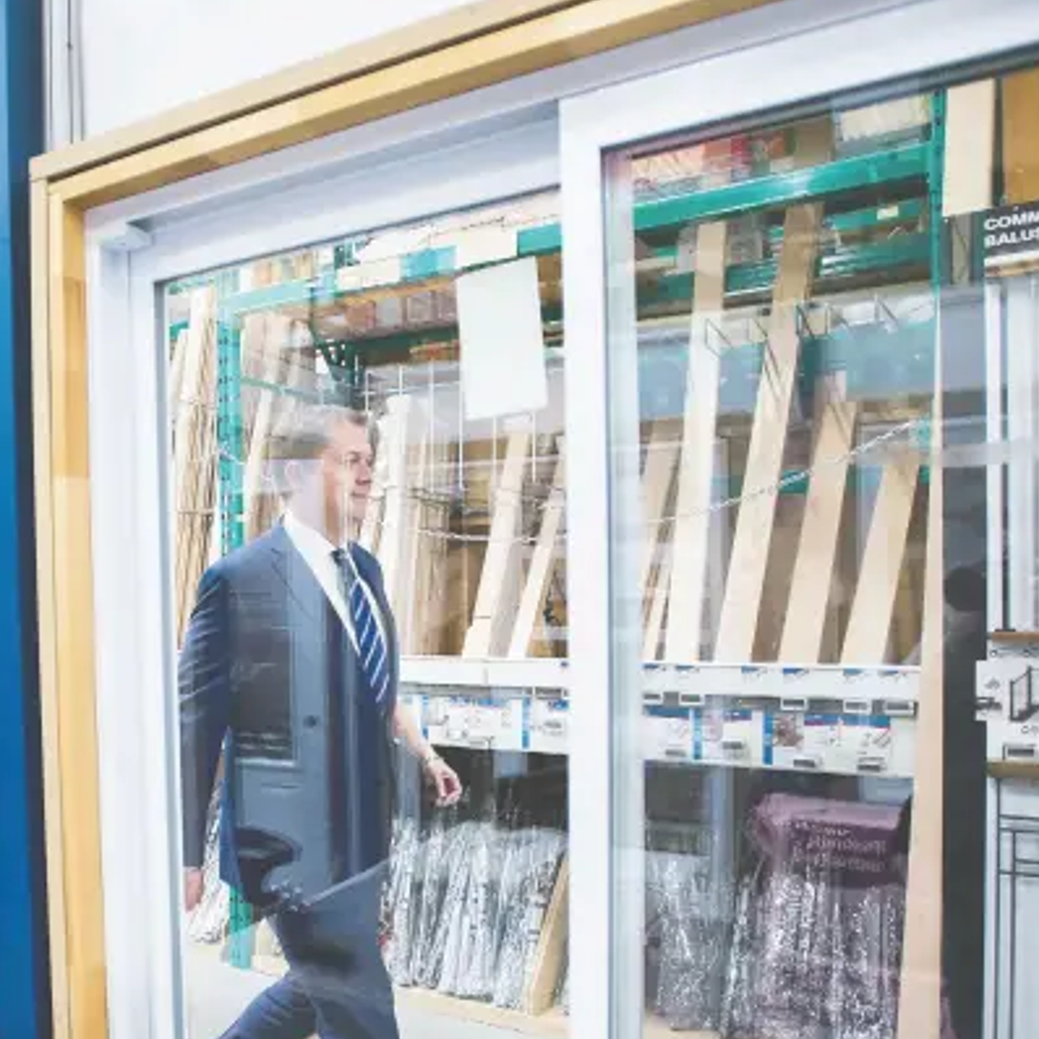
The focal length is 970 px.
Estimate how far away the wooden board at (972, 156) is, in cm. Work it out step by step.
Endpoints: (970, 82), (967, 215)
True size ≈ 20.8 cm
Size in the image = √((970 − 967)² + (215 − 82)²) = 133 px
Depth = focal length × true size ÷ size in the image = 970 × 20.8 ÷ 133 = 151.7 cm
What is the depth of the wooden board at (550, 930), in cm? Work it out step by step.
Endpoints: (567, 854), (528, 1014)
True size ≈ 40.0 cm
Size in the image = √((567 − 528)² + (1014 − 854)²) = 165 px
Depth = focal length × true size ÷ size in the image = 970 × 40.0 ÷ 165 = 235.2 cm
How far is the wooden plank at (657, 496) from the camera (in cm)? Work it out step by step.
Endpoints: (666, 420), (642, 593)
True size ≈ 35.9 cm
Size in the image = √((666 − 642)² + (593 − 420)²) = 175 px
Depth = focal length × true size ÷ size in the image = 970 × 35.9 ÷ 175 = 199.0 cm
